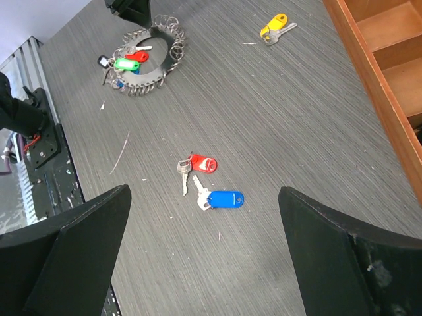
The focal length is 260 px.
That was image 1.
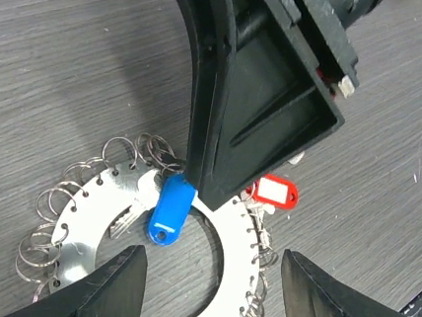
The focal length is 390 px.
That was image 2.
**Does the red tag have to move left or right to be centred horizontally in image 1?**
Right

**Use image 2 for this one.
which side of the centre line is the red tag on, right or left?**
Right

